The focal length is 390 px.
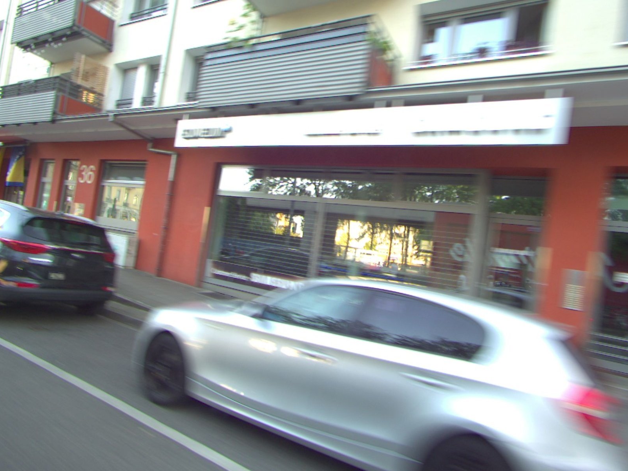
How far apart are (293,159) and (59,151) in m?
10.1

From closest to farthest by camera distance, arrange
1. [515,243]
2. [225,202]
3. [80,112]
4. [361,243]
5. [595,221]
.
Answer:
[595,221]
[361,243]
[225,202]
[515,243]
[80,112]

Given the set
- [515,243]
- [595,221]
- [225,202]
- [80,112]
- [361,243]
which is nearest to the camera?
[595,221]

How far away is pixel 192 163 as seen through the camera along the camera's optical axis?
10.4 meters

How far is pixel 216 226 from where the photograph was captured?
398 inches

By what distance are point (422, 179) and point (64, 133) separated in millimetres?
11268

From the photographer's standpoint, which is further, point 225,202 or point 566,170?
point 225,202

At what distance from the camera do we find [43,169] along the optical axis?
48.3 feet

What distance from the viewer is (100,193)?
41.8ft

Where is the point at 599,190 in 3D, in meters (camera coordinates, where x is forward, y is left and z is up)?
(5.80, -4.31, 0.65)

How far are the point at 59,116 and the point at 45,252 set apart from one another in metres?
8.22

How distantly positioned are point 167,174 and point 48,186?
6.73 metres

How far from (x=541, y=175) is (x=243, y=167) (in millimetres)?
6398

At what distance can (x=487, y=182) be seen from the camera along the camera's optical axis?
6.74m

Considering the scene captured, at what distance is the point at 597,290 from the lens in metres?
5.95

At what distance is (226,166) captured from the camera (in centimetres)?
987

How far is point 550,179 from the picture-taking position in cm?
661

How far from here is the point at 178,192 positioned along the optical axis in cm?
1055

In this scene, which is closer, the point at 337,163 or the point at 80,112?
the point at 337,163

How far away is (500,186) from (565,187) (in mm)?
2427

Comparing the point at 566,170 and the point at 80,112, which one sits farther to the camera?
the point at 80,112

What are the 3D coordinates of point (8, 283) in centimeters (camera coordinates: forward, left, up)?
(529, 413, -63)

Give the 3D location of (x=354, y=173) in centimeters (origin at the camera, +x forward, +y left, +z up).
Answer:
(890, -92, 136)
